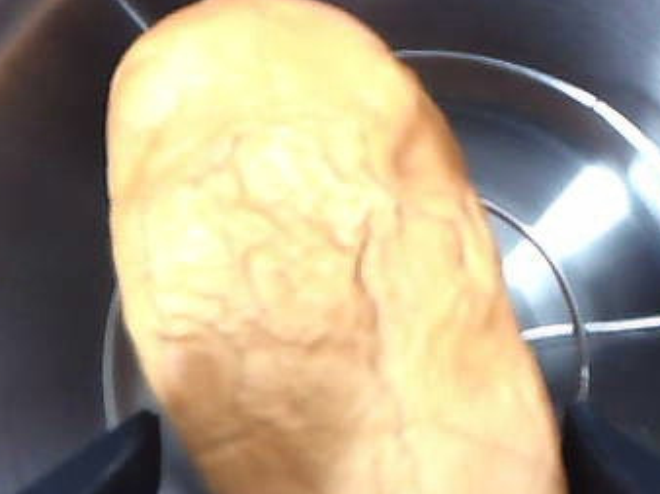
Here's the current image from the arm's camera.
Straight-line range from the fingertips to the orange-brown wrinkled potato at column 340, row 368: 2.5 centimetres.
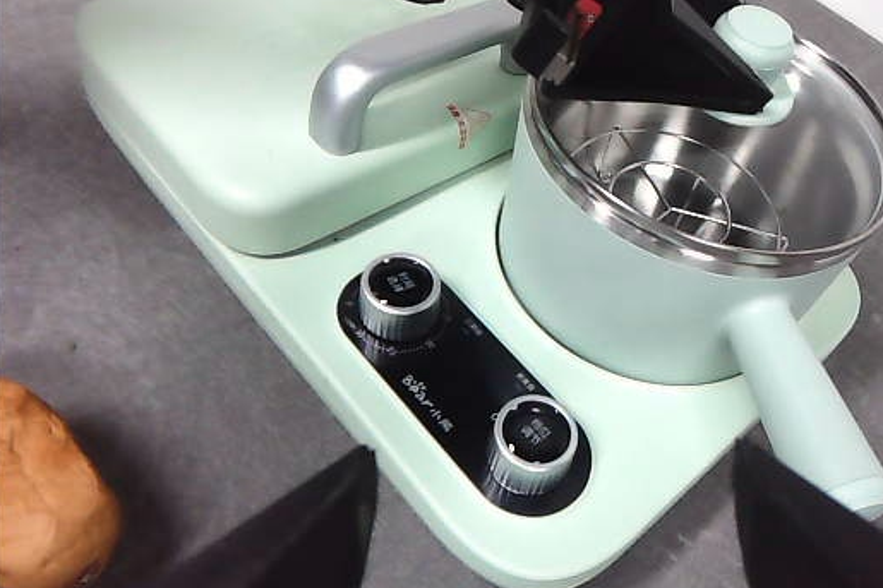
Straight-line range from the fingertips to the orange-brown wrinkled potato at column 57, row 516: 23.0 centimetres.
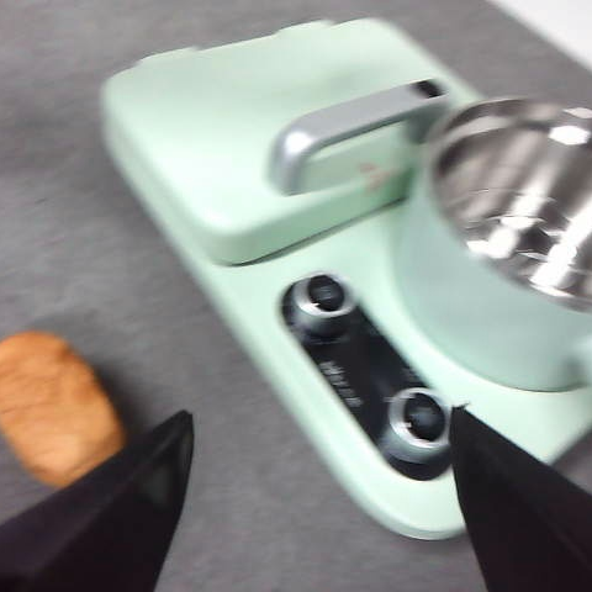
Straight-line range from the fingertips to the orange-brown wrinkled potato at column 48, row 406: 21.0 centimetres.
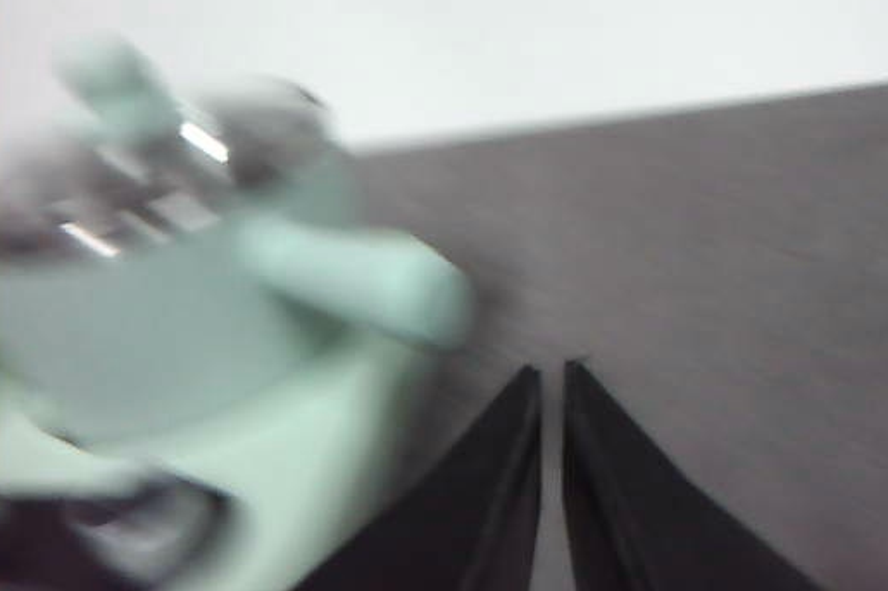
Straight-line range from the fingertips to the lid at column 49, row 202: 32.8 centimetres.
